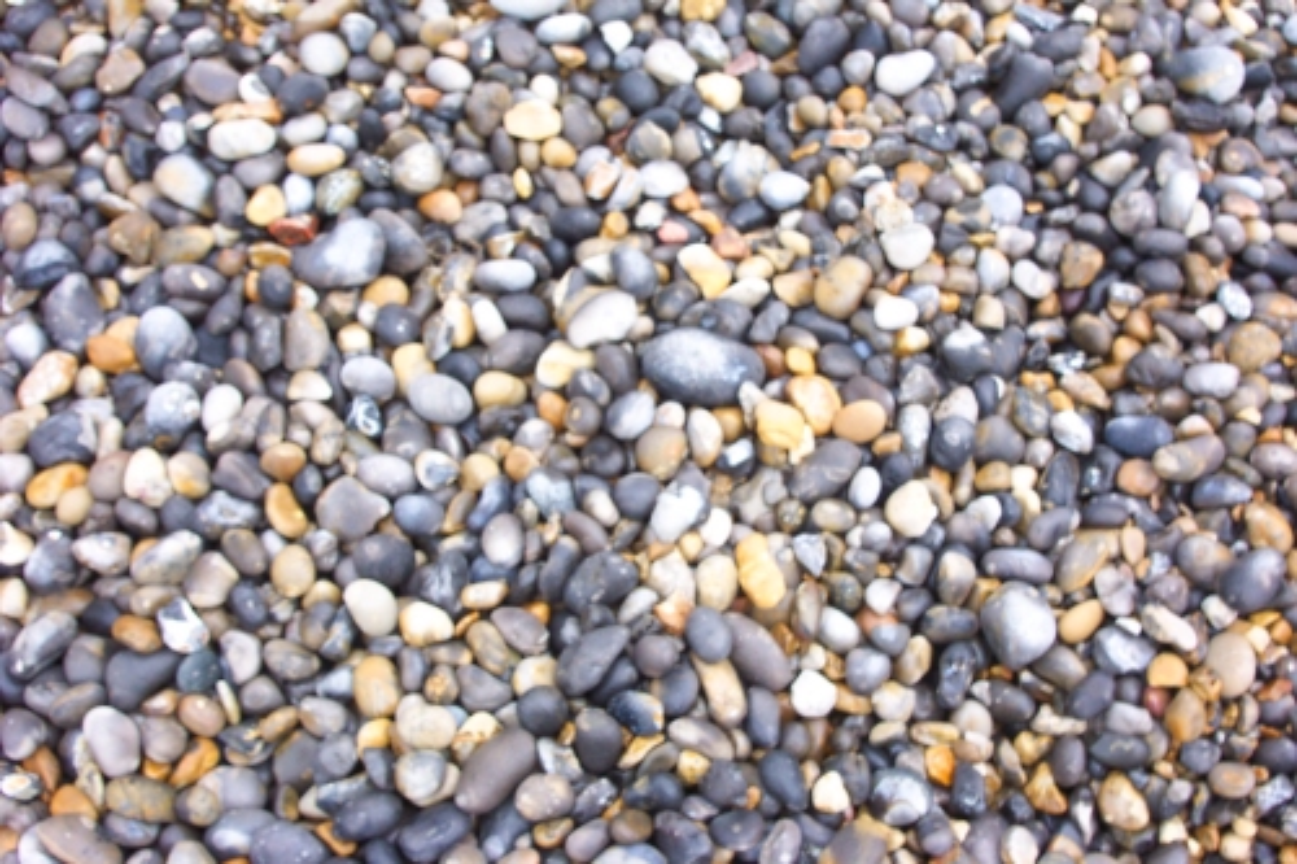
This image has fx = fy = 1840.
Query: Estimate the distance between the camera and the surface at (592, 481). No need to be exact.
Result: 108 cm
Query: how far away is the smooth stone @ (701, 367) from the camera in this shot
No need to be exact.
Result: 109 cm
Query: Distance of the surface at (1023, 520) from the lens? No need to be exact.
Result: 109 cm
